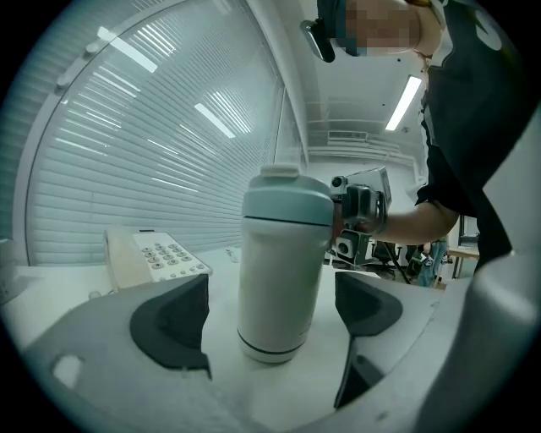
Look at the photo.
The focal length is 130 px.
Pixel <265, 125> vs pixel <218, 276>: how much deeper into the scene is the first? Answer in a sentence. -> From the camera, pixel <265, 125> is more distant than pixel <218, 276> by 533 millimeters.
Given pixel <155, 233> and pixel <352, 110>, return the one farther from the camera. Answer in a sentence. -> Of pixel <155, 233> and pixel <352, 110>, the more remote from the camera is pixel <352, 110>.
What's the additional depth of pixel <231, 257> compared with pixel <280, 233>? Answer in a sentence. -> The distance from the camera to pixel <231, 257> exceeds that to pixel <280, 233> by 363 millimeters.
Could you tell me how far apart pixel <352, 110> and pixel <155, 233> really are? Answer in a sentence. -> The actual distance between pixel <352, 110> and pixel <155, 233> is close to 3443 millimeters.
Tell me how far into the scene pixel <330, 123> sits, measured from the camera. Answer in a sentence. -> The distance from the camera to pixel <330, 123> comes out to 2429 millimeters.
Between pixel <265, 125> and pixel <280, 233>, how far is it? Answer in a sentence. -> The Euclidean distance from pixel <280, 233> to pixel <265, 125> measures 989 millimeters.
